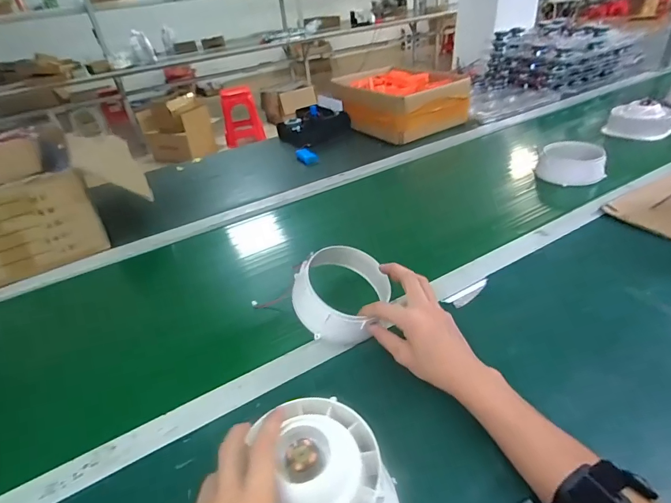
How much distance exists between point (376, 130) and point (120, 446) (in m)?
0.940

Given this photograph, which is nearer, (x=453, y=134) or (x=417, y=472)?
(x=417, y=472)

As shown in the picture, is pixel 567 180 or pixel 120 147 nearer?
pixel 567 180

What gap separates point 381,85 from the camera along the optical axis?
113.1cm

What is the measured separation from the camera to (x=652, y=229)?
2.116 ft

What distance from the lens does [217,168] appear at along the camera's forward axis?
111.4 cm

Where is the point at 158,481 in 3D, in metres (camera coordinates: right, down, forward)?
(-0.176, 0.229, 0.374)

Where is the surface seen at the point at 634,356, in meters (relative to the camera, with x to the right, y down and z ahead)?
(0.349, 0.123, 0.452)

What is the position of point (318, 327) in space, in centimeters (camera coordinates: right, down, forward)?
(-2.2, 9.3, 46.8)

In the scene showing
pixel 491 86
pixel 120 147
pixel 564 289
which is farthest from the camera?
pixel 491 86

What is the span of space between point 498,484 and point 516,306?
0.831 feet

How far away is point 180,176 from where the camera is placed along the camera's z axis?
1.046 m

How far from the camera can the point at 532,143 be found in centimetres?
162.5

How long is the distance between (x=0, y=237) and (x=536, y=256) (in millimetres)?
899

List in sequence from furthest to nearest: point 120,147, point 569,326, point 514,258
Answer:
point 120,147 → point 514,258 → point 569,326

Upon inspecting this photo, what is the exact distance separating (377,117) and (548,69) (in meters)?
0.706

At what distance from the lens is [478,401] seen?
37.0 cm

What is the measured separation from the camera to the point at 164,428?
43.0 centimetres

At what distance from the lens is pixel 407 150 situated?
1.091 metres

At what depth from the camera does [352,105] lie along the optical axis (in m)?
1.113

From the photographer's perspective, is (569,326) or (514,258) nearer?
(569,326)

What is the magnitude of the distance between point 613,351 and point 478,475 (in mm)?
245

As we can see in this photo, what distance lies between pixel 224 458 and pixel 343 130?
1.062 metres
